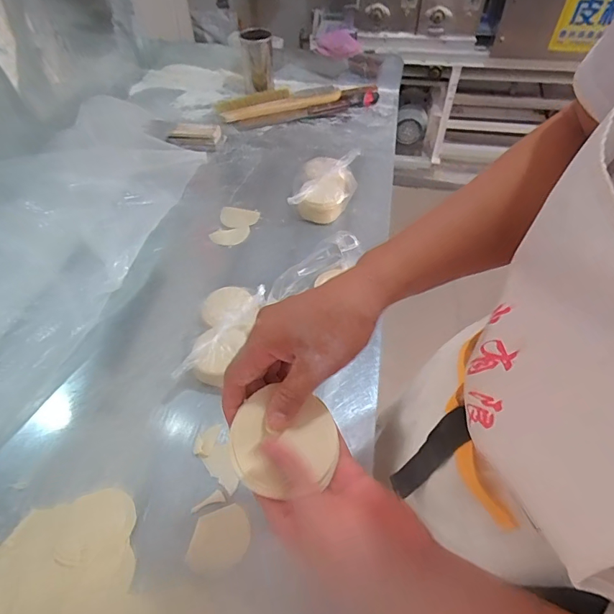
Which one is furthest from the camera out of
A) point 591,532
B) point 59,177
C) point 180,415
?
point 59,177

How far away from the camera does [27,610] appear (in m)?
0.448

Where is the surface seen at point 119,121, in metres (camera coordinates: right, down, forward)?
(-0.455, -0.452, 1.005)

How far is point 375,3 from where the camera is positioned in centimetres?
199.7

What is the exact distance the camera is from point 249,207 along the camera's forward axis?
947mm

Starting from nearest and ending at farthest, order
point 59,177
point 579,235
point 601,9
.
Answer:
point 579,235, point 59,177, point 601,9

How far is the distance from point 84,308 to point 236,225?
0.350 metres

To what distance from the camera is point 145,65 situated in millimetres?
1310

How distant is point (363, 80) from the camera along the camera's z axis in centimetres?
135.5

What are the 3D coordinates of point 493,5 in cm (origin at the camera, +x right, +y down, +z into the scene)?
(90.4, -146.7, 206.5)

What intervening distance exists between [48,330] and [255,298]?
0.341 meters

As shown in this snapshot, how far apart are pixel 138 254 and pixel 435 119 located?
214.4 centimetres

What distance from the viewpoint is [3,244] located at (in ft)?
2.394

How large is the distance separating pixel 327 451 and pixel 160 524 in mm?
324

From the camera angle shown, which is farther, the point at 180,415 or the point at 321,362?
the point at 180,415

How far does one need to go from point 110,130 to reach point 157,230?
33.8 cm

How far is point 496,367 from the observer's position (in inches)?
11.28

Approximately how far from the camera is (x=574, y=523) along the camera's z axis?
19.3 centimetres

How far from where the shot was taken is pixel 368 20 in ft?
6.658

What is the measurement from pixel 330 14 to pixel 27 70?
6.926ft

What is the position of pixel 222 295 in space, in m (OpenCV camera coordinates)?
(-0.146, -0.020, 0.720)

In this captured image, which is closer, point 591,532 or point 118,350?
point 591,532

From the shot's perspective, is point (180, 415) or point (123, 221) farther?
point (123, 221)
